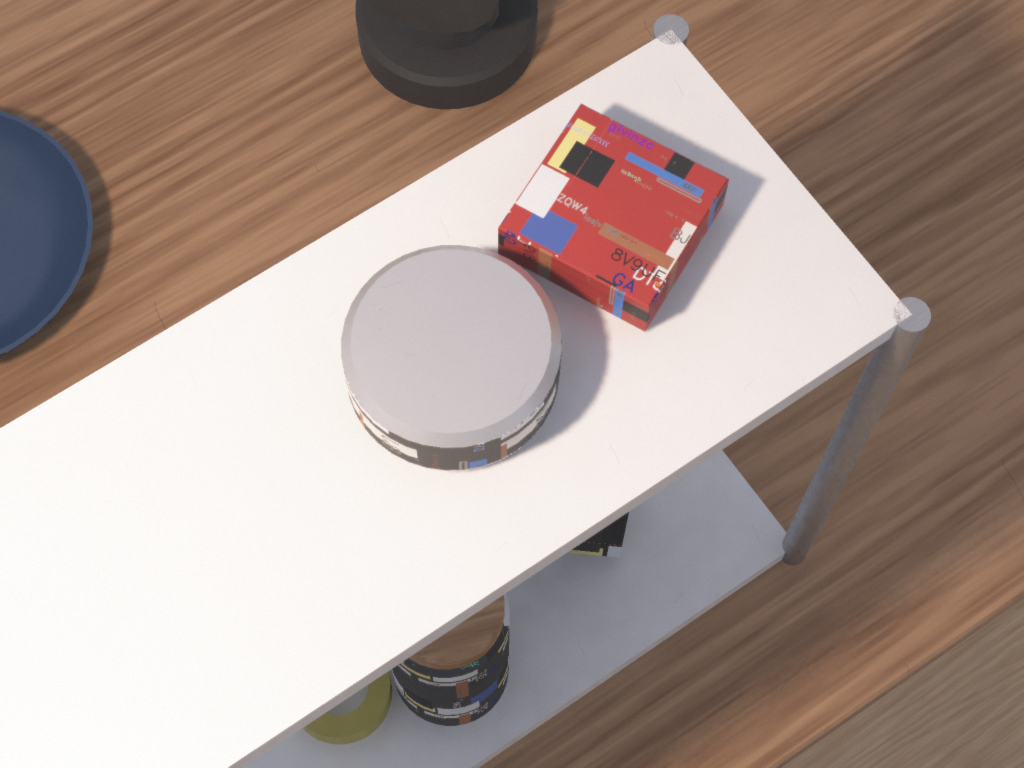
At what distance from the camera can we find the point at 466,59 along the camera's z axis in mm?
1127

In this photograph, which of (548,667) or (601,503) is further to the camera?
(548,667)

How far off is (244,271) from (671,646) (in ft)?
1.127

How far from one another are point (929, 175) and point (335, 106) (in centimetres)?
37.6

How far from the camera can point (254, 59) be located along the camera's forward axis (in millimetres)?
1167

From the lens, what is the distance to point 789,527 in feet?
3.301

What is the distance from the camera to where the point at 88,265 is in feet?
3.643

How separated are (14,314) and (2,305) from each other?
0.036ft

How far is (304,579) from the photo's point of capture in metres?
0.697

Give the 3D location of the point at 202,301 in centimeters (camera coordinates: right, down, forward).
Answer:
(-18.7, -5.0, 110.2)

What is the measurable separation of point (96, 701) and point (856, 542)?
51.0 centimetres

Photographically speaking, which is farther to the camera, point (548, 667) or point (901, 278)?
point (901, 278)

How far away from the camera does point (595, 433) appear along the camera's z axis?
720 mm

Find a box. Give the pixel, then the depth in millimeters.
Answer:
(612, 216), 730 millimeters

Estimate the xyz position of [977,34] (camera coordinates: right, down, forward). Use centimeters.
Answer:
(30.1, -22.6, 117.8)

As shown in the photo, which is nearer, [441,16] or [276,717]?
[276,717]

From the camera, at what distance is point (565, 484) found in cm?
71.2

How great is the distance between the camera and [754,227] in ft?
2.478
